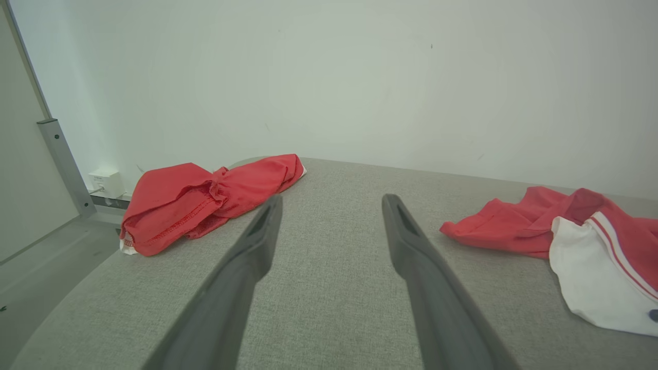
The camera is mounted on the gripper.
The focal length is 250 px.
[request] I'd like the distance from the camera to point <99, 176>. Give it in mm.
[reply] 792 millimeters
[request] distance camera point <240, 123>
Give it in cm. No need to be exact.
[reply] 70 centimeters
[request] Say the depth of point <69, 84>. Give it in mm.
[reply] 715 millimeters
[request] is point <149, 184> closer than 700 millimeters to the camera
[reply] yes
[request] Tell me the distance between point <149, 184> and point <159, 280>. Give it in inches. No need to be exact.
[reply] 5 inches
